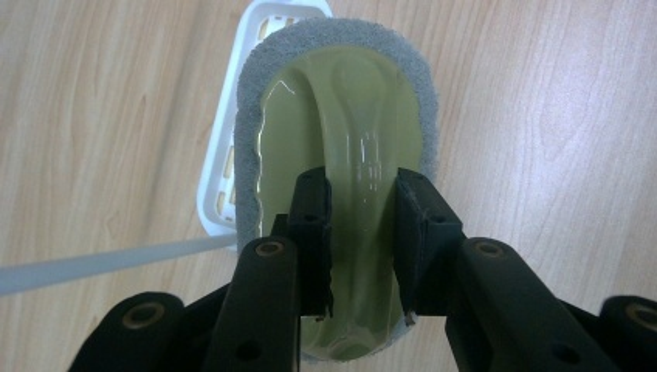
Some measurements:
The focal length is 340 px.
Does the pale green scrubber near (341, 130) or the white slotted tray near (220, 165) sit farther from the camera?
The white slotted tray
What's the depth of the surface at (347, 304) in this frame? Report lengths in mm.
Approximately 99 mm
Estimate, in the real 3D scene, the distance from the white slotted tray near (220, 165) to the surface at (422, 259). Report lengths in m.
Approximately 0.193 m
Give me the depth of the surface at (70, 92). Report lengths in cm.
Approximately 28.2 cm
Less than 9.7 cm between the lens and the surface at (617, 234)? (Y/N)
N
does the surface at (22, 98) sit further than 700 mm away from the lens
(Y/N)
N
